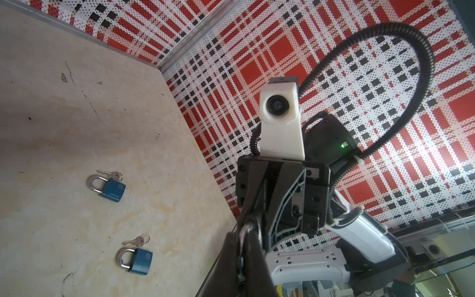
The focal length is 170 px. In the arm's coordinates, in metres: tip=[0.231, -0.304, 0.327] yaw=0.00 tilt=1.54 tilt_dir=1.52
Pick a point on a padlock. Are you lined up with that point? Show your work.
Padlock: at (139, 265)
Where the gripper would land if lowered vertically: below the image
Error right in the image ≈ 0.091 m
Error up in the image ≈ 0.116 m
Image right, in the arm's axes = (cos(yaw), sin(yaw)) = (cos(0.00), sin(0.00)) = (1.000, 0.000)
Image up, in the arm's axes = (-sin(yaw), cos(yaw)) = (0.000, 1.000)
Move = error right × image right + error up × image up = 0.091 × (1.000, 0.000) + 0.116 × (0.000, 1.000) = (0.091, 0.116) m
Target = tip + move = (0.231, -0.304) + (0.091, 0.116) = (0.322, -0.188) m
Length of the move = √(0.091² + 0.116²) = 0.147 m
Lined up (within 0.02 m)? 0.147 ≥ 0.02, so no
